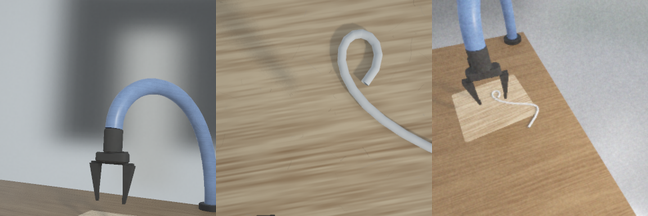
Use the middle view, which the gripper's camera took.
Give me the range from the camera to pixel [350, 43]. Round it.
Answer: 17 cm.
What's the camera's distance to pixel [216, 153]? Round it.
Answer: 17 cm.
How much distance separates the camera from pixel [286, 204]? Round it.
Answer: 17 cm.
I need to know if pixel [389, 145] is closer than 10 cm to the camera.
Answer: No.
Range to pixel [311, 146]? Round it.
Answer: 17 cm.
Between pixel [350, 43] and pixel [284, 13], what's the distance? Round it.
Answer: 6 cm.
So how far away from us is pixel [259, 102] in this picture? Round it.
Answer: 17 cm.
Camera-to-pixel [284, 13] range? Round it.
Answer: 17 cm.
